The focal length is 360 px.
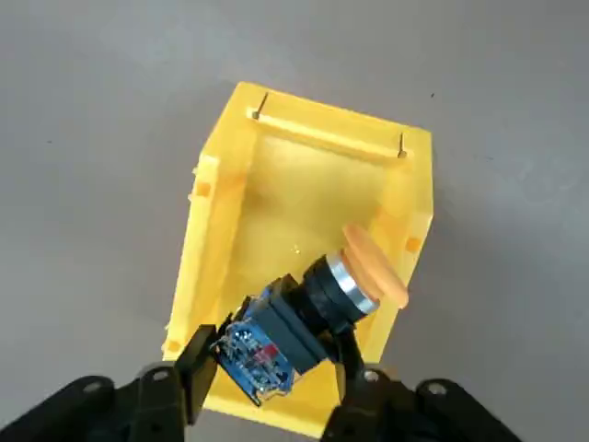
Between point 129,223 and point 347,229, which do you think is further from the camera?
point 129,223

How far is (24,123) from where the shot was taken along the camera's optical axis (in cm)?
24.2

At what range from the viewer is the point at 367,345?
18.3cm

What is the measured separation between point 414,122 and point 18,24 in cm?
26.0

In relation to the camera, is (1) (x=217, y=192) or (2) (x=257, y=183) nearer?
(1) (x=217, y=192)

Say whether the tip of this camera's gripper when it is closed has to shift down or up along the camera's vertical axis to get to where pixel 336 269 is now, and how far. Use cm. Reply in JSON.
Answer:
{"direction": "up", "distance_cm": 3.5}

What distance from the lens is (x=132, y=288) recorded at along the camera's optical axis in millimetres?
270

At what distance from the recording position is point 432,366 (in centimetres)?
27.6

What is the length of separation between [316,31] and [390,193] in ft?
0.36

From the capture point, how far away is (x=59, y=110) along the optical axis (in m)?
0.24

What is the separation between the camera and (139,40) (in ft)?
0.74

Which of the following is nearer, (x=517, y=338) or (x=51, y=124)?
(x=51, y=124)

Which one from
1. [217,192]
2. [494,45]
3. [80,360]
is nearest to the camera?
[217,192]

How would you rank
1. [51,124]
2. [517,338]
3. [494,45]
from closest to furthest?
[494,45], [51,124], [517,338]

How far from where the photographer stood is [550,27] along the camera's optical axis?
213 mm

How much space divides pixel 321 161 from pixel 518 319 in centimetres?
18.7

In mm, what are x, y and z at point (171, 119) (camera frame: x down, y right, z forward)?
(-71, -83, 237)

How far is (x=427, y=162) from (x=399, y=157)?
0.01 m

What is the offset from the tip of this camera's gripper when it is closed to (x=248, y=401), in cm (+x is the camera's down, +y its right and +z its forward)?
(5.0, -1.9, 4.9)

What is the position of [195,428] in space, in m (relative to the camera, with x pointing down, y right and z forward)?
(0.173, -0.086, 0.302)

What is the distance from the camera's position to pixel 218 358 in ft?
0.47

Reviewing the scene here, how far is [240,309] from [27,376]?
0.870 feet

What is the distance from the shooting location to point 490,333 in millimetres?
266

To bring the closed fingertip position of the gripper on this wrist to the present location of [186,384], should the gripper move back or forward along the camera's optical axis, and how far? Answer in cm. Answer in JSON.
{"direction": "back", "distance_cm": 4.4}

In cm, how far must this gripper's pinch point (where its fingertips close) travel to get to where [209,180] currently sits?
8.3

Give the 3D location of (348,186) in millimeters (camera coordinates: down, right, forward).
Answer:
(-27, 35, 240)

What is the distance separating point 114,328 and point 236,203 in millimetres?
149
